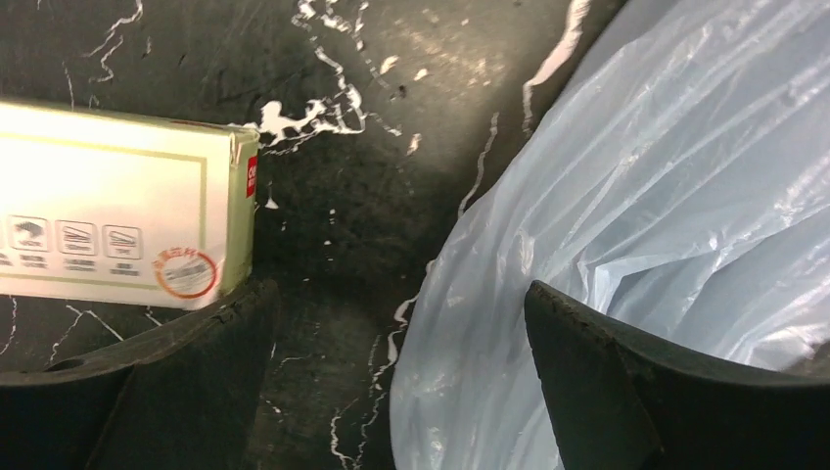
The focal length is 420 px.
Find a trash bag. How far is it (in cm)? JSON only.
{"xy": [652, 208], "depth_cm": 16.0}
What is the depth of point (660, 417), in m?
0.07
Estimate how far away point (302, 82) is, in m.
0.14
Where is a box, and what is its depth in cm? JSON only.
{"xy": [128, 186], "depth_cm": 11.5}
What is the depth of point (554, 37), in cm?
14.7
